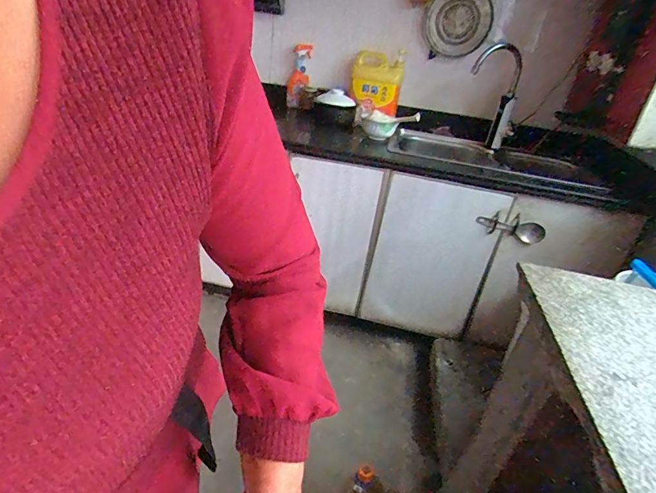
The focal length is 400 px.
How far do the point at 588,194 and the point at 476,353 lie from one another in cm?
64.0

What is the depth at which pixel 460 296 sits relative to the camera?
150.9cm

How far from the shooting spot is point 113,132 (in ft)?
0.58

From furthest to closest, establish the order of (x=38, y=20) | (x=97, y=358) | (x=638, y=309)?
1. (x=638, y=309)
2. (x=97, y=358)
3. (x=38, y=20)

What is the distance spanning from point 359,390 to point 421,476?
0.36 m

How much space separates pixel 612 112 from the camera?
127.5 cm

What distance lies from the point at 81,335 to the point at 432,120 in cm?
168.6

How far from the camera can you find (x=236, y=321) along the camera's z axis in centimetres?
36.8

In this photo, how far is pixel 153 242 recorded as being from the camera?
0.20 meters

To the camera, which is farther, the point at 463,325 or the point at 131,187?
the point at 463,325

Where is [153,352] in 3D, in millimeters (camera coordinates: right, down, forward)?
(-98, 59, 221)

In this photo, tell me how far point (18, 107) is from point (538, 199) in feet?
4.41

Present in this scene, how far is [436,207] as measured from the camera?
138.7cm

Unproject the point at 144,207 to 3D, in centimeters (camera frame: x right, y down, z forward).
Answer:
(-9.0, -1.9, 19.4)

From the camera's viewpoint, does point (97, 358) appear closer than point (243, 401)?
Yes

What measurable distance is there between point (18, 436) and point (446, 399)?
4.616 feet

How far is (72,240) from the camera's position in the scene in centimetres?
17.3

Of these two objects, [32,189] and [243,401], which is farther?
[243,401]

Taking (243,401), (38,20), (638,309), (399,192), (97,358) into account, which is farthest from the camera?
(399,192)

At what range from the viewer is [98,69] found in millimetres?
167

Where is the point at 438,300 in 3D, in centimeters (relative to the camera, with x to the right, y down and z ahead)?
(41.0, 20.0, 151.8)

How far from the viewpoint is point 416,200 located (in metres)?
1.39

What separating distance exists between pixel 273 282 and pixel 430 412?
4.008ft
